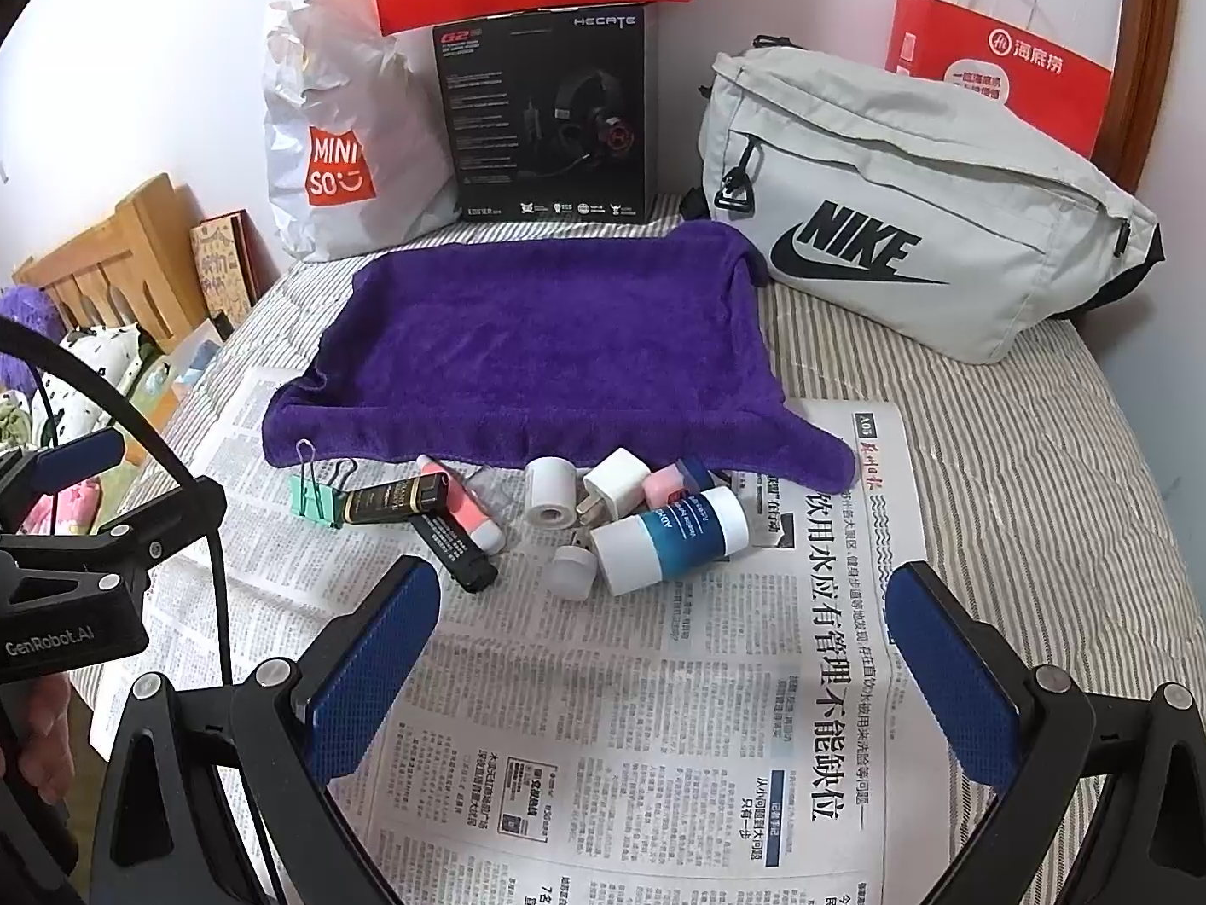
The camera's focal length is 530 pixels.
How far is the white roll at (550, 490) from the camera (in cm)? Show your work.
Real size ≈ 4.1 cm
Edges: (550, 530), (551, 457)
Size in the image = √((551 - 550)² + (530 - 457)²) = 73 px
Depth = focal length · real size / size in the image = 530 · 4.1 / 73 = 29.8 cm
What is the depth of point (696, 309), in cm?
41.7
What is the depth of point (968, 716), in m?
0.07
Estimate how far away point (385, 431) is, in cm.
30.2
